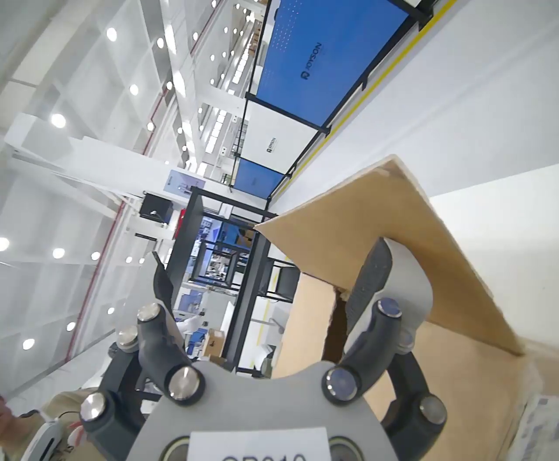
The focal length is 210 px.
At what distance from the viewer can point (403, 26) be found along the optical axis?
153.2 cm

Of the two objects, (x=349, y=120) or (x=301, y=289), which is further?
(x=349, y=120)

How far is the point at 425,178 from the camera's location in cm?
112.7

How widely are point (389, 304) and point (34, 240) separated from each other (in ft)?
16.411

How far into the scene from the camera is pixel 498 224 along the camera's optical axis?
0.239m

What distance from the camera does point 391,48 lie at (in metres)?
1.755

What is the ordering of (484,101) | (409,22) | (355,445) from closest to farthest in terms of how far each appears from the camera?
(355,445) < (484,101) < (409,22)

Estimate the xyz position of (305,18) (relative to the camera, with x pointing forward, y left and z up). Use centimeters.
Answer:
(163.4, -29.3, 181.6)

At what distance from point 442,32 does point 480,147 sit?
1.084 meters

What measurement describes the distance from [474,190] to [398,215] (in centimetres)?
30.9

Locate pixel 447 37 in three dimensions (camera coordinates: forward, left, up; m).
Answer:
(1.189, -1.157, 1.282)

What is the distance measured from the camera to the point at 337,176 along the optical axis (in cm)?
222.7

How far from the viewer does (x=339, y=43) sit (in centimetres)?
179.5

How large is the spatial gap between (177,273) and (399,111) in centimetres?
185.1

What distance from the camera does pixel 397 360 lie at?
0.078 metres

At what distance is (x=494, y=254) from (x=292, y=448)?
0.328 metres

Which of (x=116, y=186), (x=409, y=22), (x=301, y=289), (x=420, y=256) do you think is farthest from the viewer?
(x=116, y=186)

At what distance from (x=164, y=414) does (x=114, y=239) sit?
5628 mm

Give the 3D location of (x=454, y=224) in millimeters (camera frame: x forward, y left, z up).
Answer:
(295, -269, 12)

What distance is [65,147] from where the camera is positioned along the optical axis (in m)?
3.070

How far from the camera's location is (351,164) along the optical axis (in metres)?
2.003

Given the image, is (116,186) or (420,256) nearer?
(420,256)

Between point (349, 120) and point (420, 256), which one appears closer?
point (420, 256)
